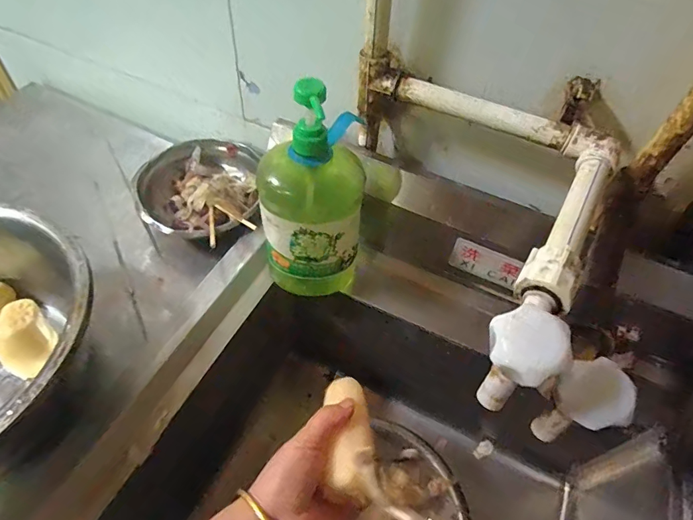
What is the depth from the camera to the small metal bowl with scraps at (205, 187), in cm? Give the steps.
Edges: (134, 192), (256, 192)
Physical span across the line of sight ~ 19.0 cm
Apparent span = 256 - 134 = 122 px
Focal length ~ 430 px
Distance from the camera = focal length * physical span / apparent span = 430 * 19.0 / 122 = 67.0 cm
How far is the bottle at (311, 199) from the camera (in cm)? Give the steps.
Edges: (311, 76), (311, 296)
Physical span across the line of sight ~ 24.8 cm
Apparent span = 296 - 76 = 220 px
Distance from the camera = focal length * physical span / apparent span = 430 * 24.8 / 220 = 48.5 cm
